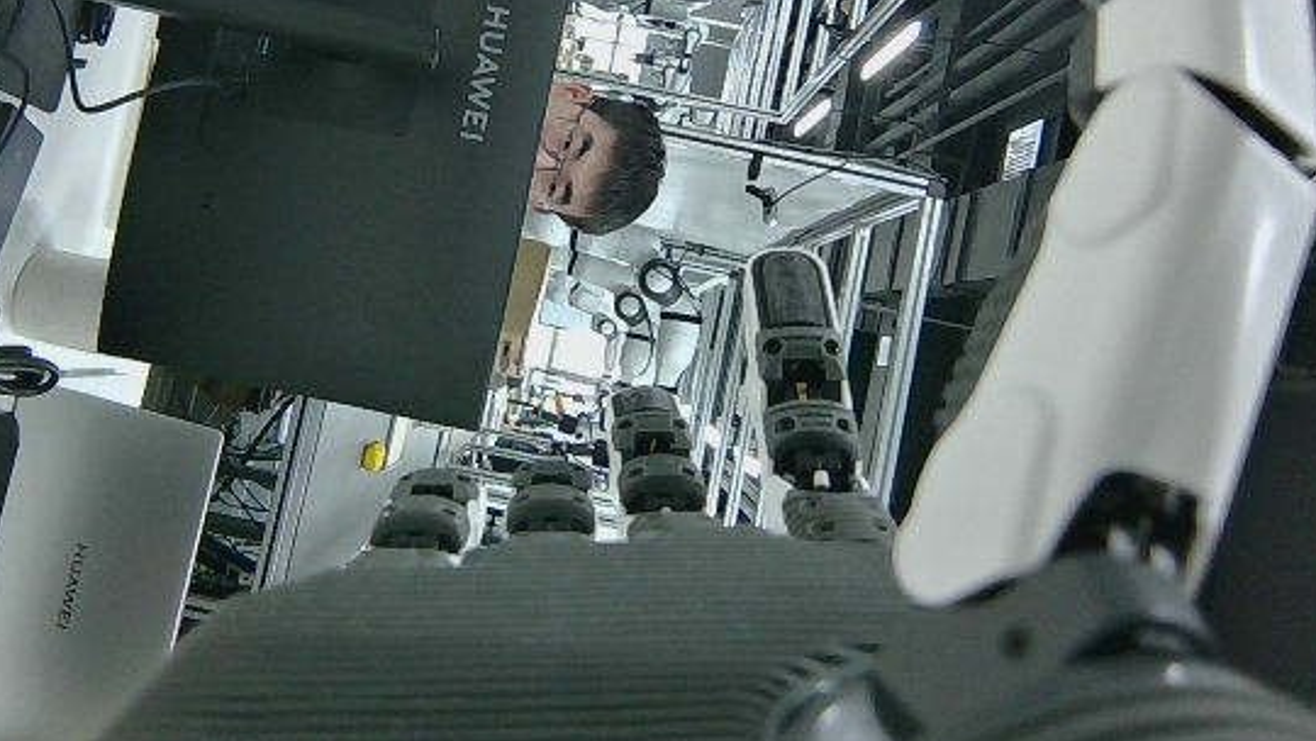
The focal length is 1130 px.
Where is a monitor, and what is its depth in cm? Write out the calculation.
Position in the image: (339, 81)
Edges: (161, 25), (543, 101)
Span in pixels = sqrt((543 - 161)**2 + (101 - 25)**2) = 389 px
True span ~ 30.7 cm
Depth = focal length * true span / span in pixels = 1130 * 30.7 / 389 = 89.2 cm
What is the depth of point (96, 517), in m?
0.910
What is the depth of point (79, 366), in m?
1.037
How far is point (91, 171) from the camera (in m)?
1.017
